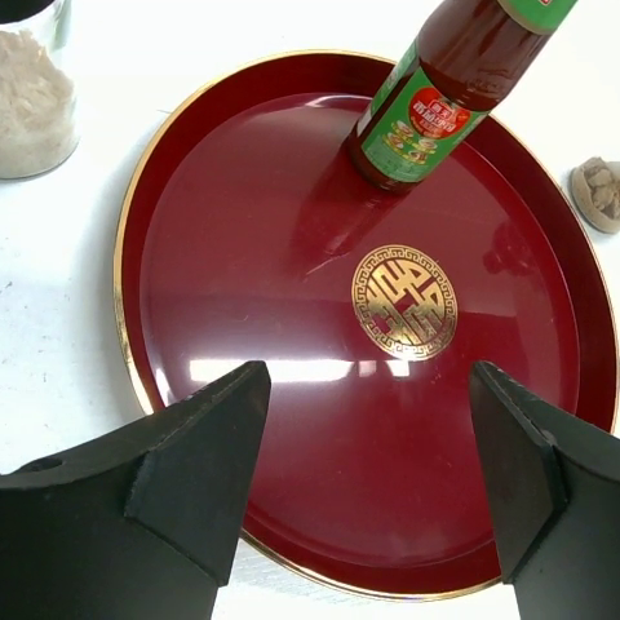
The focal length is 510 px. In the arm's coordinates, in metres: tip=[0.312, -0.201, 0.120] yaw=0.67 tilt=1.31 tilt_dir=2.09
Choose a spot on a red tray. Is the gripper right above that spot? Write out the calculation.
Red tray: at (261, 252)
Where the gripper would land: (264, 426)
Error right in the image ≈ -0.011 m
Error up in the image ≈ 0.088 m
Image right, in the arm's axes = (cos(yaw), sin(yaw)) = (cos(0.67), sin(0.67)) = (0.784, 0.621)
Image up, in the arm's axes = (-sin(yaw), cos(yaw)) = (-0.621, 0.784)
Move = error right × image right + error up × image up = -0.011 × (0.784, 0.621) + 0.088 × (-0.621, 0.784) = (-0.063, 0.062) m
New position = tip + move = (0.312, -0.201) + (-0.063, 0.062) = (0.249, -0.139) m
Length of the move = √((-0.063)² + 0.062²) = 0.088 m
Lined up (within 0.02 m)? 0.088 ≥ 0.02, so no
